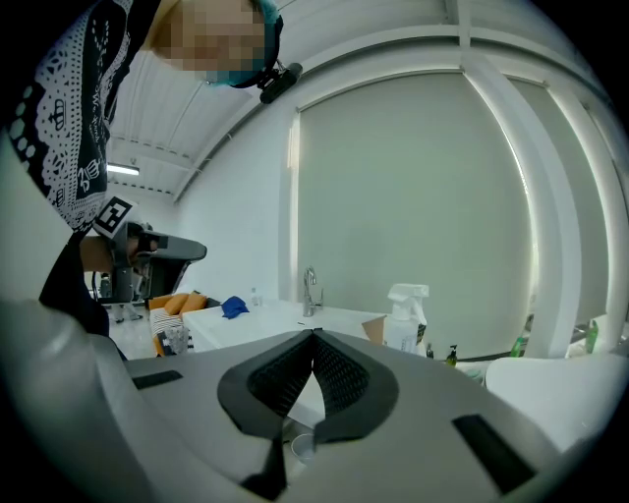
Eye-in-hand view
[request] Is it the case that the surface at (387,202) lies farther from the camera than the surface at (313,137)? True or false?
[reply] False.
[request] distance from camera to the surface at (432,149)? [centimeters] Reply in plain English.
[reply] The depth of the surface at (432,149) is 61.7 cm.
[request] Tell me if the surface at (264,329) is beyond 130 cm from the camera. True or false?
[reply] False.
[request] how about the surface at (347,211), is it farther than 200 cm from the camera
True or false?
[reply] False.
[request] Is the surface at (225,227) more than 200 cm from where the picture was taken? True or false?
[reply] False.
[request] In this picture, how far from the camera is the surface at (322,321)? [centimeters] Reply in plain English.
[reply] From where the picture was taken, the surface at (322,321) is about 66.1 cm away.
